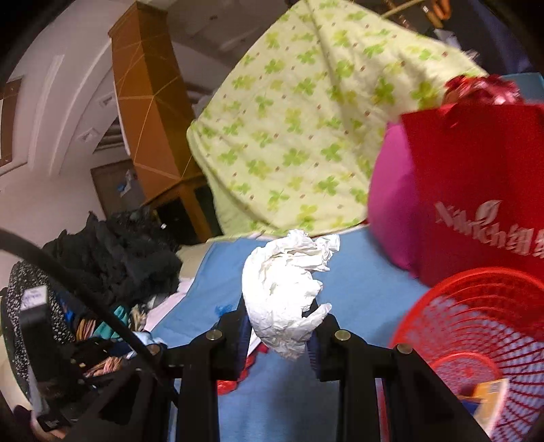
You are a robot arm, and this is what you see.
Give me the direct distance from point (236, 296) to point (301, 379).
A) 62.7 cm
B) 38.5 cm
B

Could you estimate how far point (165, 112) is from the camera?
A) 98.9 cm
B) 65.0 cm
A

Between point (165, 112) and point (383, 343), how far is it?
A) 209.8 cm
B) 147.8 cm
B

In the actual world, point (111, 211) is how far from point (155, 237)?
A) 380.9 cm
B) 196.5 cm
A

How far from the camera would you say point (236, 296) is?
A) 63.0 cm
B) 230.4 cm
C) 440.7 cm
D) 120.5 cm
A

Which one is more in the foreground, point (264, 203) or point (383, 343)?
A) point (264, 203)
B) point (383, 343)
B

